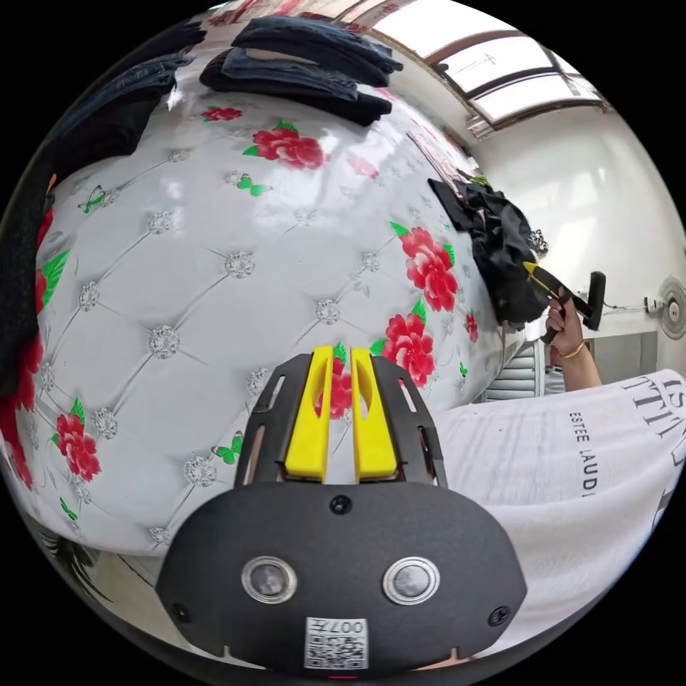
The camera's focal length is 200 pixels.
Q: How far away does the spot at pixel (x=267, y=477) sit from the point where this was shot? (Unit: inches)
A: 2.2 inches
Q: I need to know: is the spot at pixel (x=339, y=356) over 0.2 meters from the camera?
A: Yes
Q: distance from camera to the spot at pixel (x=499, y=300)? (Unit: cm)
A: 58.2 centimeters
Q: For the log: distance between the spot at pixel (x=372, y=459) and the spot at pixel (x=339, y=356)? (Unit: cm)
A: 19.3 centimeters
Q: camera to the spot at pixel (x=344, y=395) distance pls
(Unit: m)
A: 0.249 meters
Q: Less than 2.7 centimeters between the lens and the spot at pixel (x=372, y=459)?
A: No
